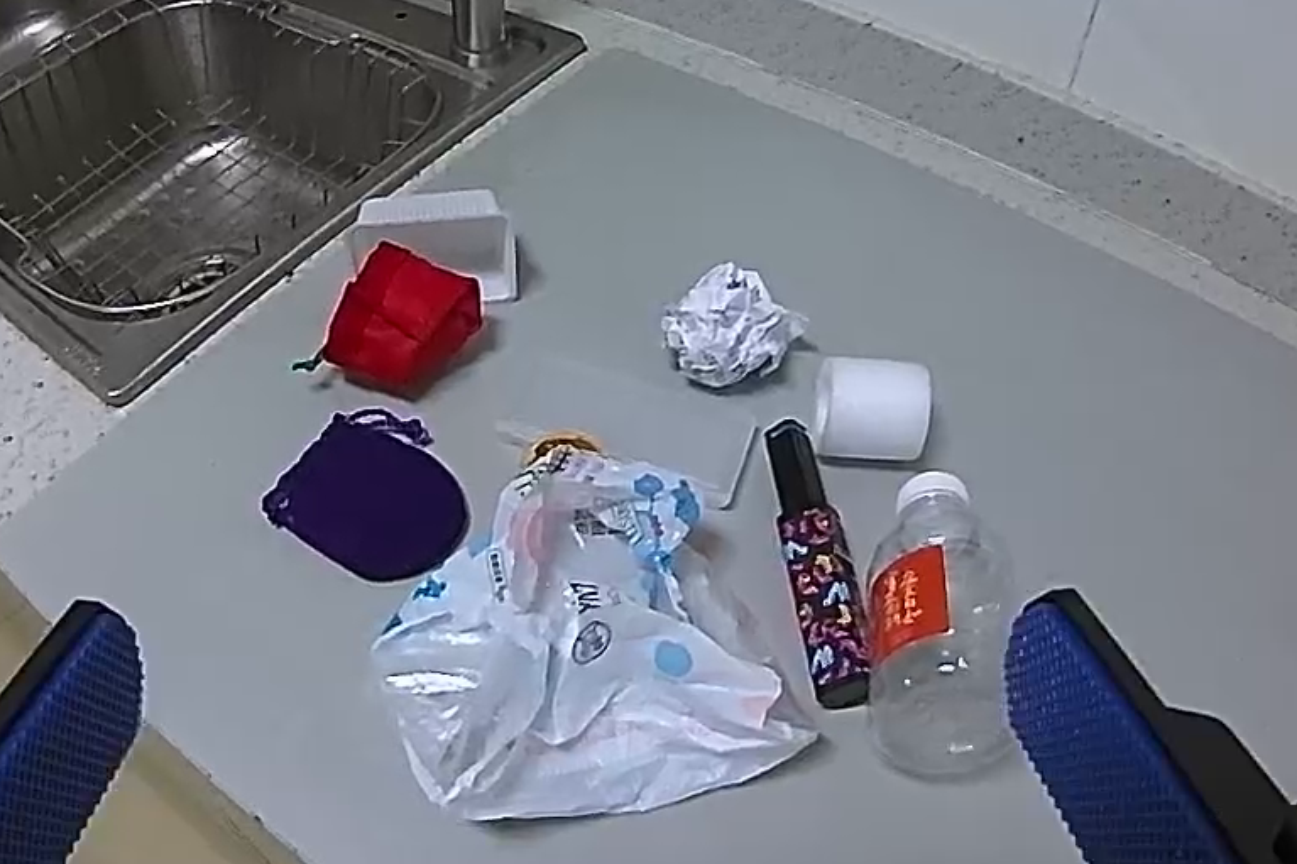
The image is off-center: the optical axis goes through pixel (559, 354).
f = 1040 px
where is the white roll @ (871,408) relative to the camera? answer as x, y, z in inches, using x right, y down, z forward.
Answer:
5.1, 1.5, 16.8
